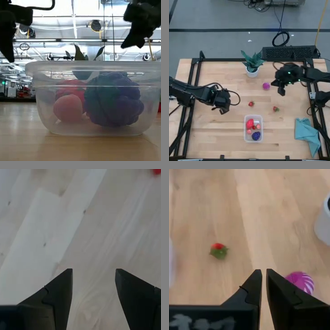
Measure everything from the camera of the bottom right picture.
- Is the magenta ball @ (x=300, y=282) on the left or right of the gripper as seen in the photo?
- Right
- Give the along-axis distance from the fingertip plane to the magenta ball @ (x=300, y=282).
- 10.2 centimetres
